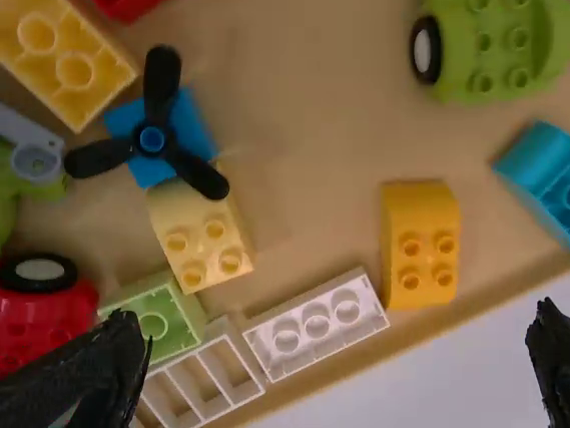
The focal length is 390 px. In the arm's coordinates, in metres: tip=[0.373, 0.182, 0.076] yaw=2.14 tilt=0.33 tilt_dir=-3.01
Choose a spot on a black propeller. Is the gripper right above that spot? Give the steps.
Black propeller: pixel (152, 139)
Where the gripper would land: (301, 229)
Offset right in the image ≈ -0.059 m
Offset up in the image ≈ 0.045 m
Image right, in the arm's axes = (cos(yaw), sin(yaw)) = (cos(2.14), sin(2.14)) = (-0.539, 0.842)
Image up, in the arm's axes = (-sin(yaw), cos(yaw)) = (-0.842, -0.539)
Move = offset right * image right + offset up * image up = -0.059 * (-0.539, 0.842) + 0.045 * (-0.842, -0.539) = (-0.006, -0.074) m
Goal = tip + move = (0.373, 0.182) + (-0.006, -0.074) = (0.367, 0.108) m
Distance to move = sqrt((-0.006)^2 + (-0.074)^2) = 0.074 m
Lined up (within 0.02 m)? 0.074 >= 0.02, so no
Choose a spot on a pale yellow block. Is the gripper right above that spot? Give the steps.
Pale yellow block: pixel (198, 232)
Where the gripper would land: (301, 229)
Offset right in the image ≈ -0.045 m
Offset up in the image ≈ 0.006 m
Image right, in the arm's axes = (cos(yaw), sin(yaw)) = (cos(2.14), sin(2.14)) = (-0.539, 0.842)
Image up, in the arm's axes = (-sin(yaw), cos(yaw)) = (-0.842, -0.539)
Move = offset right * image right + offset up * image up = -0.045 * (-0.539, 0.842) + 0.006 * (-0.842, -0.539) = (0.019, -0.041) m
Goal = tip + move = (0.373, 0.182) + (0.019, -0.041) = (0.392, 0.141) m
Distance to move = sqrt(0.019^2 + (-0.041)^2) = 0.045 m
Lined up (within 0.02 m)? 0.045 >= 0.02, so no
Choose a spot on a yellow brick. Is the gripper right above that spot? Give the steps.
Yellow brick: pixel (52, 49)
Where the gripper would land: (301, 229)
Offset right in the image ≈ -0.093 m
Offset up in the image ≈ 0.079 m
Image right, in the arm's axes = (cos(yaw), sin(yaw)) = (cos(2.14), sin(2.14)) = (-0.539, 0.842)
Image up, in the arm's axes = (-sin(yaw), cos(yaw)) = (-0.842, -0.539)
Move = offset right * image right + offset up * image up = -0.093 * (-0.539, 0.842) + 0.079 * (-0.842, -0.539) = (-0.016, -0.121) m
Goal = tip + move = (0.373, 0.182) + (-0.016, -0.121) = (0.357, 0.061) m
Distance to move = sqrt((-0.016)^2 + (-0.121)^2) = 0.122 m
Lined up (within 0.02 m)? 0.122 >= 0.02, so no
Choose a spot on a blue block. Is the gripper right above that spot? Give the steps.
Blue block: pixel (548, 169)
Where the gripper would land: (301, 229)
Offset right in the image ≈ 0.112 m
Offset up in the image ≈ 0.030 m
Image right, in the arm's axes = (cos(yaw), sin(yaw)) = (cos(2.14), sin(2.14)) = (-0.539, 0.842)
Image up, in the arm's axes = (-sin(yaw), cos(yaw)) = (-0.842, -0.539)
Move = offset right * image right + offset up * image up = 0.112 * (-0.539, 0.842) + 0.030 * (-0.842, -0.539) = (-0.086, 0.078) m
Goal = tip + move = (0.373, 0.182) + (-0.086, 0.078) = (0.287, 0.260) m
Distance to move = sqrt((-0.086)^2 + 0.078^2) = 0.116 m
Lined up (within 0.02 m)? 0.116 >= 0.02, so no
